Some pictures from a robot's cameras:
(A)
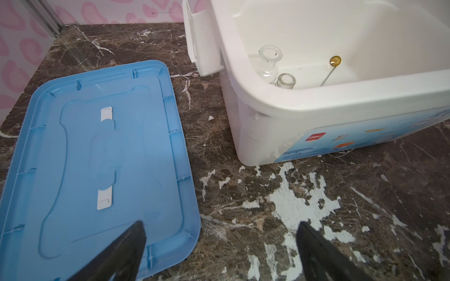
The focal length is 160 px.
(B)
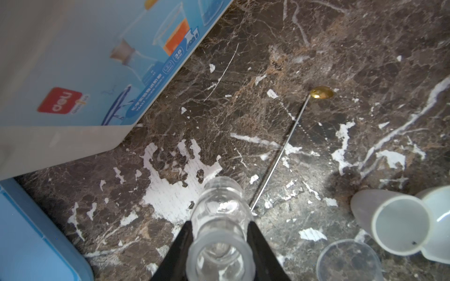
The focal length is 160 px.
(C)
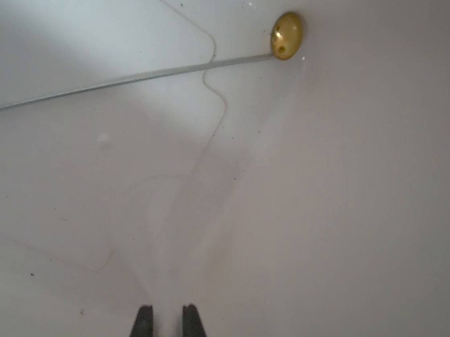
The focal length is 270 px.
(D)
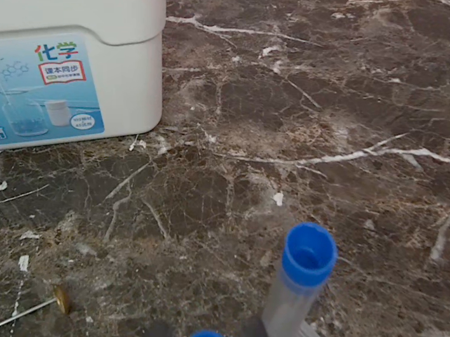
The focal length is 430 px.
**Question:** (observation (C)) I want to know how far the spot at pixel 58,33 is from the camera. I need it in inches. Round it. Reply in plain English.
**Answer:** Around 4 inches.

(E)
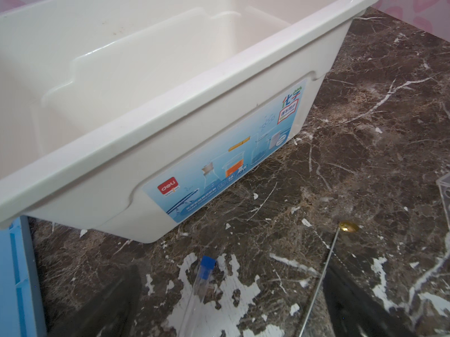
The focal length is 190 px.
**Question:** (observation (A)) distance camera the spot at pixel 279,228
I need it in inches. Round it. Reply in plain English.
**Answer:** About 8 inches.

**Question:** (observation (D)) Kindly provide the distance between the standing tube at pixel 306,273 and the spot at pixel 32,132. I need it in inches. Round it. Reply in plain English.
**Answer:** About 11 inches apart.

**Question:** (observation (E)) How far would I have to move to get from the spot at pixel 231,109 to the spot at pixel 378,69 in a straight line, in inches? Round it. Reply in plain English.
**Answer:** My estimate is 15 inches.

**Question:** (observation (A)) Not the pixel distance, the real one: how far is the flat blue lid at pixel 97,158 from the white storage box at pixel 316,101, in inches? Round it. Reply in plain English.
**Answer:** Around 12 inches.

